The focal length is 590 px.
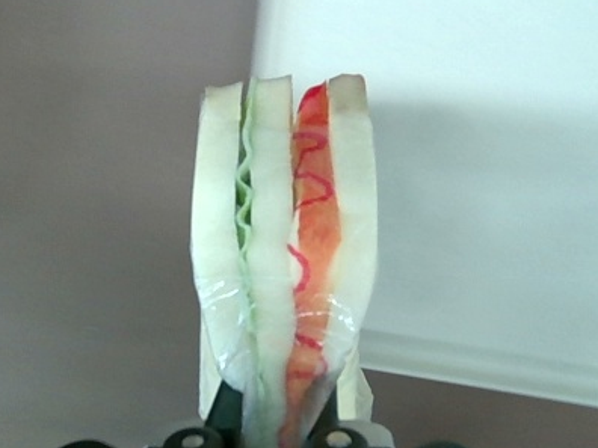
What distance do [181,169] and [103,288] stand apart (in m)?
0.090

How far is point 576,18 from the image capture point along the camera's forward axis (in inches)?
10.27

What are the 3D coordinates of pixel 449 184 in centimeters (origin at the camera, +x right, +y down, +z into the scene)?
(7.8, -2.0, 29.8)

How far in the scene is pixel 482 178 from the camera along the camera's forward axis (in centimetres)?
29.5

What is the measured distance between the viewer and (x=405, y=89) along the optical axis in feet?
0.926

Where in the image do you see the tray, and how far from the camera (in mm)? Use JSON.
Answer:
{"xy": [565, 109], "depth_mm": 277}

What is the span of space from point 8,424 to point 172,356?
127 millimetres

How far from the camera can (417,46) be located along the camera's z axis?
0.898ft

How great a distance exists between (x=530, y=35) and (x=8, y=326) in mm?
334

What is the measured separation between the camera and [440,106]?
11.16 inches

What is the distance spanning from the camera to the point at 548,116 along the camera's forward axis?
0.279 metres

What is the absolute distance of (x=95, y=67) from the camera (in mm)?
295

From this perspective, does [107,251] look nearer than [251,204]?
No

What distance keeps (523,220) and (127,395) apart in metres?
0.259

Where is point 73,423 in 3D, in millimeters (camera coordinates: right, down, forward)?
(-144, 128, 385)

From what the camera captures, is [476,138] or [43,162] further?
[43,162]

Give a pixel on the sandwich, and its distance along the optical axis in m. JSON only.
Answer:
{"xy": [287, 230], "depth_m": 0.124}

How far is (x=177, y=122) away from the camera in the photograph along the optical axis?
0.302 meters

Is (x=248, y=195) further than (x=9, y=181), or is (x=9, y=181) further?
(x=9, y=181)
